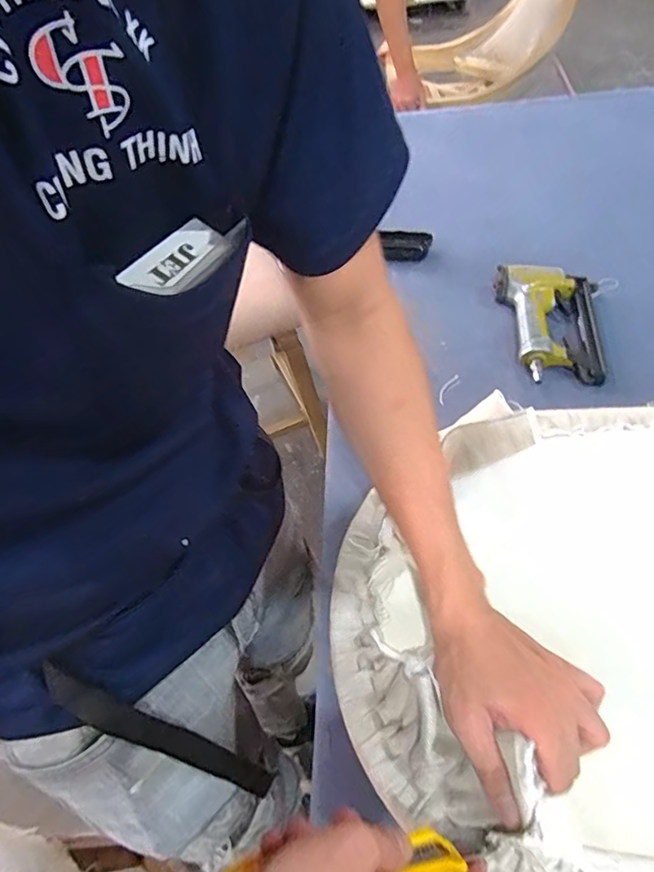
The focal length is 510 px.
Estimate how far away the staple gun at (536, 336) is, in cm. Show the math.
Edge pixels: (539, 265), (539, 383)
Actual size ≈ 15.3 cm
Size in the image = 383 - 265 = 118 px
Depth = focal length · actual size / size in the image = 510 · 15.3 / 118 = 66.1 cm
